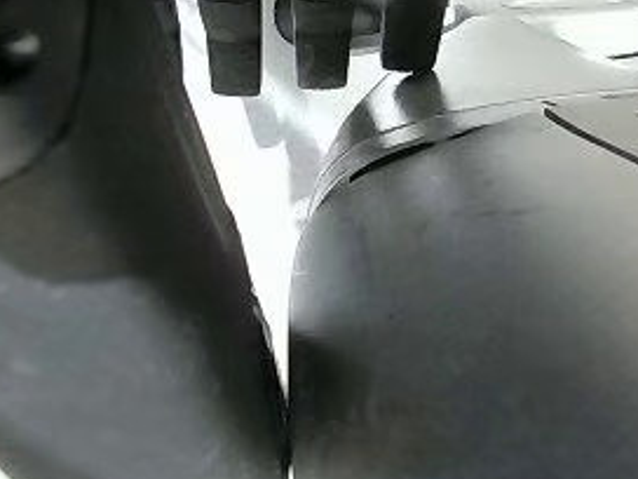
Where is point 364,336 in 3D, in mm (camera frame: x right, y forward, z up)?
(5, 86, -12)

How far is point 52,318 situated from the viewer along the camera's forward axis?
60 mm

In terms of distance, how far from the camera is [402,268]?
89 mm

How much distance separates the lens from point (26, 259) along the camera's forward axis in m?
0.055

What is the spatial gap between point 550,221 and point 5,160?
2.39 inches

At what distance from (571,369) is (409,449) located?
1.7 cm

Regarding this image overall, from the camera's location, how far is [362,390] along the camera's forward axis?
0.081 m

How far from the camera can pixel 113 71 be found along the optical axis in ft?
0.173

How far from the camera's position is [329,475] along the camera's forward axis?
80 millimetres

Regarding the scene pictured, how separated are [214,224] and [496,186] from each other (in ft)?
0.141

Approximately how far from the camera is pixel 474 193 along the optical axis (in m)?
0.094

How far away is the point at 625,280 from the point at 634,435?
0.060 ft

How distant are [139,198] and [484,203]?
0.163 ft

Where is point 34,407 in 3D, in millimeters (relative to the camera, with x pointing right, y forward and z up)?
(-28, 67, -16)

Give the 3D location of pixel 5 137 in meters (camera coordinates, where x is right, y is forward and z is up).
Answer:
(-0.022, 0.048, 0.007)

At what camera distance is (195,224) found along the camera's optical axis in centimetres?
6.4

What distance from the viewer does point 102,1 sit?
0.052 meters

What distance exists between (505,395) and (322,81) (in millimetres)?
126
